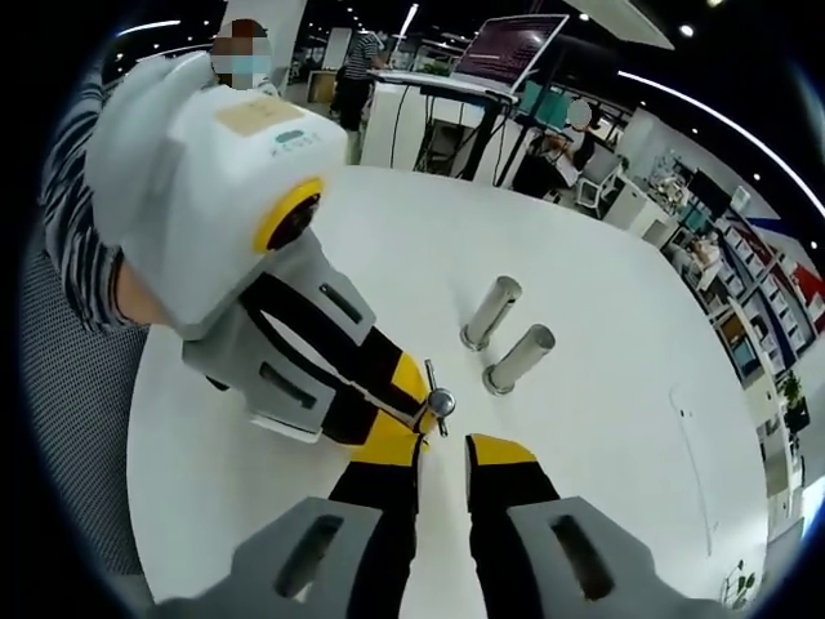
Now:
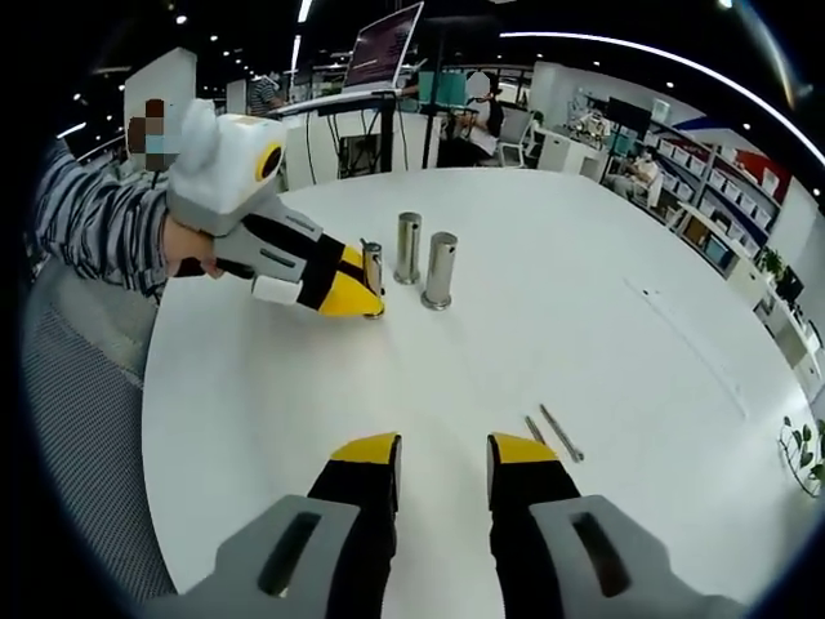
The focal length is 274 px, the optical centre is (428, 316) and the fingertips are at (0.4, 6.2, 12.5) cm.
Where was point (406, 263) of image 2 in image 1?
[482, 327]
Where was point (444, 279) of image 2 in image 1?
[519, 371]
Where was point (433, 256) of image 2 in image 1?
[523, 350]
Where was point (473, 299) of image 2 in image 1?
[534, 391]
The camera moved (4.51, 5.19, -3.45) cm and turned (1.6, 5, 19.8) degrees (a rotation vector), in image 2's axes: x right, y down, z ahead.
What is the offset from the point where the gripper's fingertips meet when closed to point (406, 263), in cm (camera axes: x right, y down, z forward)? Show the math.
In image 1: (482, 327)
Lens distortion: small
Without the rotation = (482, 327) rotated by (-1.6, -5, -19.8) degrees = (460, 320)
Disparity in y = 320 - 263 = 57 px
Pixels from centre = 320 - 316 = 4 px
Depth = (focal length * move down - pixels from centre * move ahead) / disparity = (274 * 5.19 - 4 * (-3.45)) / 57 = (1422.06 - (-13.8)) / 57 = 1435.86 / 57 = 25.2 cm
Right of the camera = (x - centre x) * depth / focal length = (406 - 428) * 25.2 / 274 = -2.0 cm
Down from the camera = (y - centre y) * depth / focal length = (263 - 316) * 25.2 / 274 = -4.9 cm
Offset = (right, down, depth) - fingertips = (-2.0, -4.9, 25.2) - (0.4, 6.2, 12.5) = (-2.4, -11.1, 12.7) cm
Between the fingers? no
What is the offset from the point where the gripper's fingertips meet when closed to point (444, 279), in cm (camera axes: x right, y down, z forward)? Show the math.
In image 1: (519, 371)
Lens distortion: small
Without the rotation = (519, 371) rotated by (-1.6, -5, -19.8) degrees = (508, 348)
Disparity in y = 348 - 279 = 69 px
Pixels from centre = 348 - 316 = 32 px
Depth = (focal length * move down - pixels from centre * move ahead) / disparity = (274 * 5.19 - 32 * (-3.45)) / 69 = (1422.06 - (-110.4)) / 69 = 1532.46 / 69 = 22.2 cm
Right of the camera = (x - centre x) * depth / focal length = (444 - 428) * 22.2 / 274 = 1.3 cm
Down from the camera = (y - centre y) * depth / focal length = (279 - 316) * 22.2 / 274 = -3.0 cm
Offset = (right, down, depth) - fingertips = (1.3, -3.0, 22.2) - (0.4, 6.2, 12.5) = (0.9, -9.2, 9.7) cm
Between the fingers? no
